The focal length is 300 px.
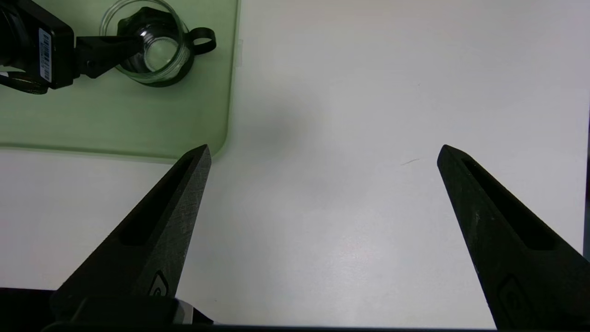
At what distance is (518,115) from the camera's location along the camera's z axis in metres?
0.33

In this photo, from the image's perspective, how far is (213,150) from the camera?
1.042ft

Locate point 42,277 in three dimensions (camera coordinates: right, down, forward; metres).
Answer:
(-0.262, 0.113, 0.305)

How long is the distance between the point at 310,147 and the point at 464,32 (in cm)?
21.9

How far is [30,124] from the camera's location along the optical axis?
311mm

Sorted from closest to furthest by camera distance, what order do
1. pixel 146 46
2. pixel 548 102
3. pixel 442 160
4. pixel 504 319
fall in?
pixel 504 319 → pixel 442 160 → pixel 146 46 → pixel 548 102

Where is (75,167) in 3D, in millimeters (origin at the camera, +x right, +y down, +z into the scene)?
(-233, -1, 311)

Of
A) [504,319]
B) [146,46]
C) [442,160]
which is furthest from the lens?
[146,46]

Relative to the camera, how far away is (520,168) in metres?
0.33

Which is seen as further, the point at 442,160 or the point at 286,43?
the point at 286,43

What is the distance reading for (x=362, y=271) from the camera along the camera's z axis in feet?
1.04

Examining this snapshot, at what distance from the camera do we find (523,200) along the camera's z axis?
0.33 meters

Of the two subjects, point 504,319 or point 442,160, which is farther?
point 442,160

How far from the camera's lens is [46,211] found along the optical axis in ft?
1.01

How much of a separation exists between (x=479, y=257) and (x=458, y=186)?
0.96 inches

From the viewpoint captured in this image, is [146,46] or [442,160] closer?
[442,160]

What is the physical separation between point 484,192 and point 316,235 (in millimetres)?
239

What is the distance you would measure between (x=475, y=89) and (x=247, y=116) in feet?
0.84

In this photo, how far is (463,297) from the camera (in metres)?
0.32

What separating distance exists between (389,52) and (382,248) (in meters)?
0.21

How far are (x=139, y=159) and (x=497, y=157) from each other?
0.39m

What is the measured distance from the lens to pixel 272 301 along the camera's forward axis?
1.023ft

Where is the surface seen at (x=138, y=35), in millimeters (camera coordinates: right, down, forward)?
(-158, -132, 294)
